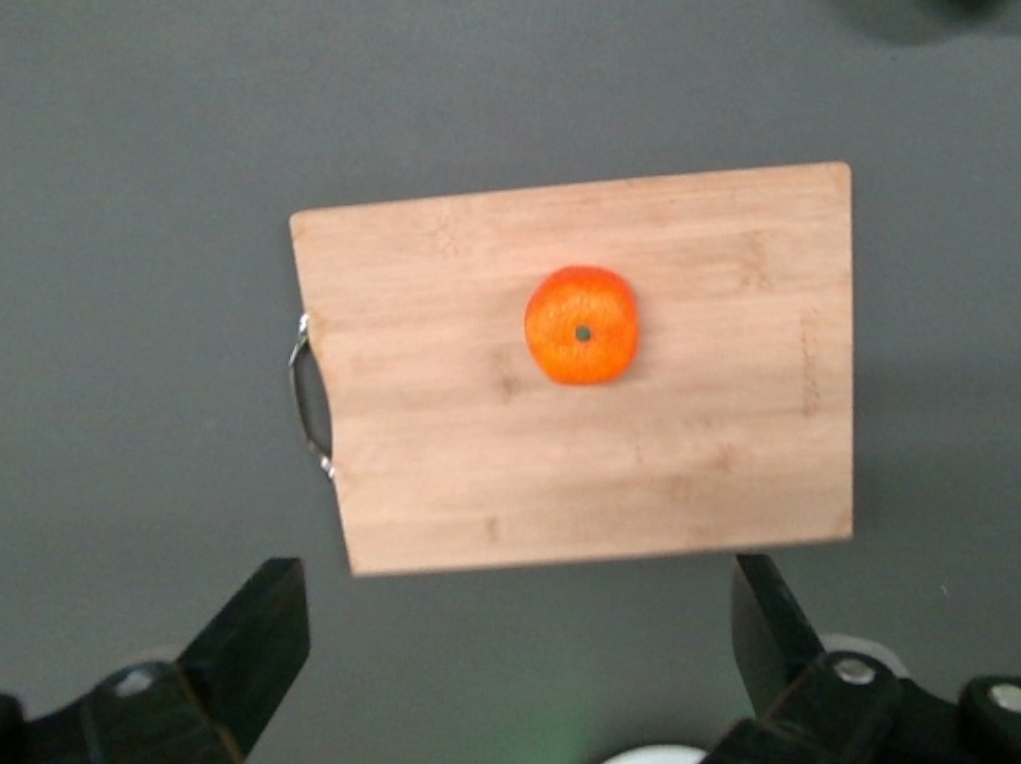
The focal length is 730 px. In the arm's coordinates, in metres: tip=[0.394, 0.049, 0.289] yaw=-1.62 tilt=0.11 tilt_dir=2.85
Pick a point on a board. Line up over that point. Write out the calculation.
Board: at (451, 378)
Spot straight below the gripper: (559, 361)
Offset right in the picture ≈ -0.069 m
Offset up in the picture ≈ -0.023 m
Picture right, in the arm's axes = (cos(yaw), sin(yaw)) = (cos(-1.62), sin(-1.62)) = (-0.049, -0.999)
Picture up, in the arm's axes = (-sin(yaw), cos(yaw)) = (0.999, -0.049)
Move = offset right * picture right + offset up * picture up = -0.069 * (-0.049, -0.999) + (-0.023) * (0.999, -0.049) = (-0.020, 0.070) m
Target = tip + move = (0.394, 0.049) + (-0.020, 0.070) = (0.374, 0.119) m
Length of the move = sqrt((-0.020)^2 + 0.070^2) = 0.073 m
Already lined up (within 0.02 m)? 0.073 >= 0.02, so no
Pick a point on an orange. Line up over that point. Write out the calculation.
Orange: at (582, 325)
Spot straight below the gripper: (559, 361)
Offset right in the picture ≈ 0.012 m
Offset up in the picture ≈ 0.020 m
Picture right, in the arm's axes = (cos(yaw), sin(yaw)) = (cos(-1.62), sin(-1.62)) = (-0.049, -0.999)
Picture up, in the arm's axes = (-sin(yaw), cos(yaw)) = (0.999, -0.049)
Move = offset right * picture right + offset up * picture up = 0.012 * (-0.049, -0.999) + 0.020 * (0.999, -0.049) = (0.019, -0.013) m
Target = tip + move = (0.394, 0.049) + (0.019, -0.013) = (0.413, 0.036) m
Length of the move = sqrt(0.019^2 + (-0.013)^2) = 0.023 m
Already lined up (within 0.02 m)? 0.023 >= 0.02, so no
